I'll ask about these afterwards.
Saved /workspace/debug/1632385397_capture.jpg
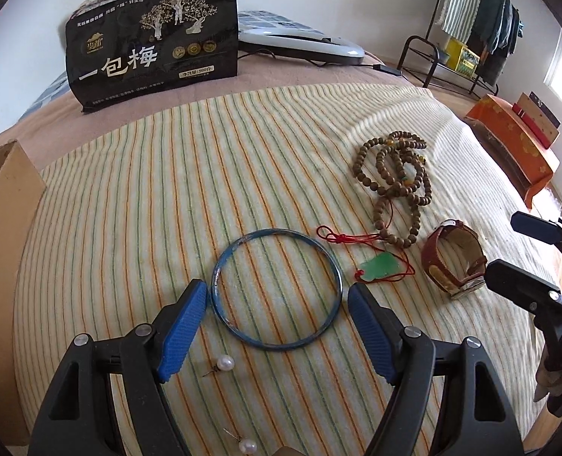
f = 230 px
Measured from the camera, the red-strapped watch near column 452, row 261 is 5.6 inches away.
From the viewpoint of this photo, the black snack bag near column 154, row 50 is 7.5 inches away.
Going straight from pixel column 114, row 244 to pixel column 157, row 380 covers 4.1 inches.
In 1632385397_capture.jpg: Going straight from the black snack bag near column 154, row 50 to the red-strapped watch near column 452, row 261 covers 15.0 inches.
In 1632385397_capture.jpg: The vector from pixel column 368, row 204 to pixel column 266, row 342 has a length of 4.5 inches.
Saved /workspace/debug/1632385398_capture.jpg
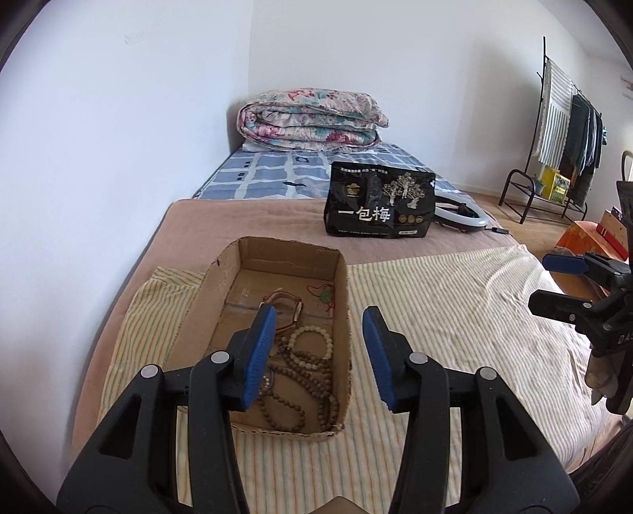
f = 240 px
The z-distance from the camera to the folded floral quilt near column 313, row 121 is 41.7 inches.
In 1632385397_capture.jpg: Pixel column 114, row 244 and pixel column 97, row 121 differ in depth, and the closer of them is pixel column 114, row 244.
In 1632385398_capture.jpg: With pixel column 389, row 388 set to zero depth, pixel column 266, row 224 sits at 17.9 inches.
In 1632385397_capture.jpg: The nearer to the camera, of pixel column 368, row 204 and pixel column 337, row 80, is pixel column 368, row 204.
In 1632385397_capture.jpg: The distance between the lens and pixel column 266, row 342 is 4.2 inches.
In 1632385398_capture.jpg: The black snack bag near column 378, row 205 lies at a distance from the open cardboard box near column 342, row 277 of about 8.8 inches.
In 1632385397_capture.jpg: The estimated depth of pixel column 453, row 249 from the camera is 5.8 inches.
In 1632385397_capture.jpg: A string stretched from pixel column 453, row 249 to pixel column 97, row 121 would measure 15.5 inches.
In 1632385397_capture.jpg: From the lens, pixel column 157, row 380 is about 2.0 inches away.
